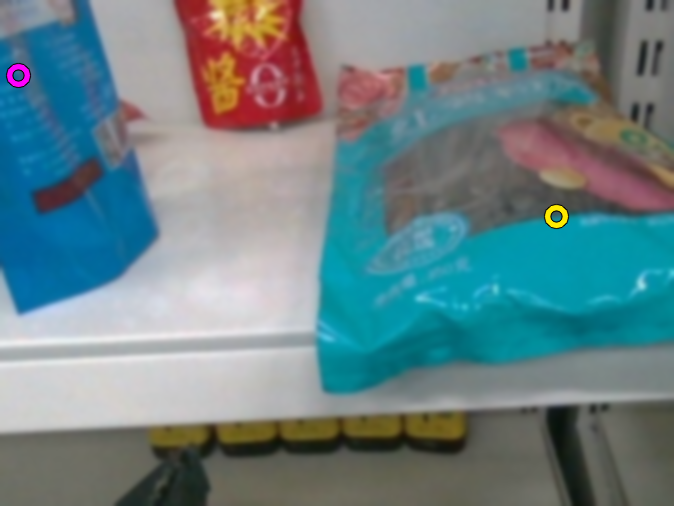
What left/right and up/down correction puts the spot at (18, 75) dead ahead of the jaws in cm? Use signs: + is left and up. [16.4, 1.4]
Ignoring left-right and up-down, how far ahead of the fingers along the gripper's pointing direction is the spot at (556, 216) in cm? 18.7
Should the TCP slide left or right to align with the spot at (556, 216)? right
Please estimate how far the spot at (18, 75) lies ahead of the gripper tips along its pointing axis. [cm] 20.7
